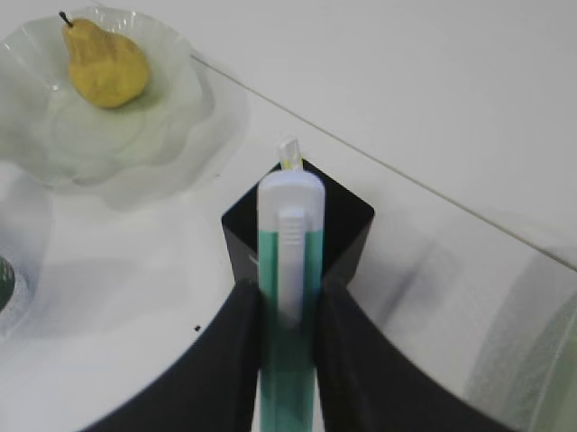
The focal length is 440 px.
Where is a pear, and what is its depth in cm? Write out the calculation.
Position in the image: (109, 69)
Edge pixels: (82, 95), (110, 32)
Apparent size = √((110 − 82)² + (95 − 32)²) = 69 px
Real size ≈ 6.6 cm
Distance from the camera = focal length × real size / apparent size = 440 × 6.6 / 69 = 42.1 cm
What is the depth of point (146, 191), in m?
0.41
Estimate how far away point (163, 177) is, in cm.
42.0
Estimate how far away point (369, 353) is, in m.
0.08
